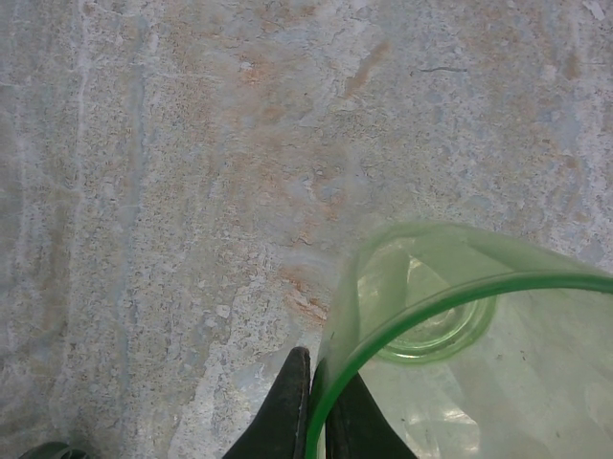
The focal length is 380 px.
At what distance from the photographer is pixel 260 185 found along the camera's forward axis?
163mm

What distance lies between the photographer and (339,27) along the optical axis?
159 millimetres

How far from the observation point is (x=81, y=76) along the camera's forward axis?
6.45 inches

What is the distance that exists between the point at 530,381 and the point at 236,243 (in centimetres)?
13.9

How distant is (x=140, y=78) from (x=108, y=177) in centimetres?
4.6

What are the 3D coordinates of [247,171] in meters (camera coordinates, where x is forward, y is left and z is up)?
(0.163, 0.027, 0.025)

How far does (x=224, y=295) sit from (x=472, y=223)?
0.112 meters

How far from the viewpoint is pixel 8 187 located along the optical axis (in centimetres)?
16.7

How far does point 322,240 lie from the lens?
6.40 inches

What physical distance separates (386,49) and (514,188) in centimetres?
8.1

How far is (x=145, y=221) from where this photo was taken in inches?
6.50

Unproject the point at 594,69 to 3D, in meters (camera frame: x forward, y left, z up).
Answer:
(0.156, -0.120, 0.068)

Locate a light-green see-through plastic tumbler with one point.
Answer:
(460, 354)

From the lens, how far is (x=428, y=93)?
159 millimetres

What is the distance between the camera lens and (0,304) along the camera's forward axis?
0.169 meters
